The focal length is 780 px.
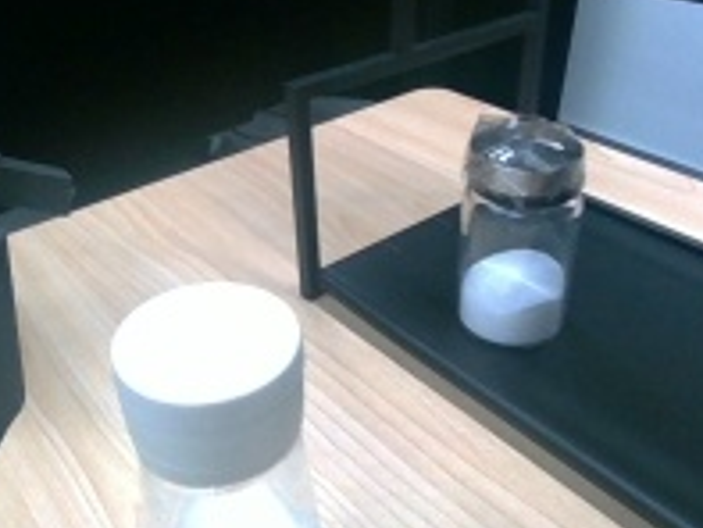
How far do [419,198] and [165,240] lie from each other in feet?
0.68

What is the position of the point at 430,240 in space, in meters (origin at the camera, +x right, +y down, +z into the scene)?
(0.055, -0.017, 0.557)

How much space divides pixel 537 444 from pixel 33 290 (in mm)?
357

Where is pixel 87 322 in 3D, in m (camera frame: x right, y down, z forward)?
(-0.176, 0.039, 0.511)

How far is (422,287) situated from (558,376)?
0.11 m

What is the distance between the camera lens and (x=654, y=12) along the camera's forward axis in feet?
5.94

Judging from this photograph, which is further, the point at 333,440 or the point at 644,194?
the point at 644,194

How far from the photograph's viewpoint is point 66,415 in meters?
0.43

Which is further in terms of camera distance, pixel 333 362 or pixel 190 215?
pixel 190 215

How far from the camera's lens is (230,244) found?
0.59 meters

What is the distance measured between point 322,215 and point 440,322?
0.17m

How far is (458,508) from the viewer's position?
0.37 meters

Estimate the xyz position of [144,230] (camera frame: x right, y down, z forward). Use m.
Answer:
(-0.167, -0.028, 0.617)

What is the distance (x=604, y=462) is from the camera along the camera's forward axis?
0.37 metres

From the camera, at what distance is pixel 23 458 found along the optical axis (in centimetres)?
40.8

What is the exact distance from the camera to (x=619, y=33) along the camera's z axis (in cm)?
189.9

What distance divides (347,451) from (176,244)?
259 millimetres

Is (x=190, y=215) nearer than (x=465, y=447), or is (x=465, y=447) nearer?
(x=465, y=447)

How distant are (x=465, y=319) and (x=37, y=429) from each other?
0.813 feet

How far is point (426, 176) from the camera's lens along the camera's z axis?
2.200 ft

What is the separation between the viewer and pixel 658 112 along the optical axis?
6.292 ft
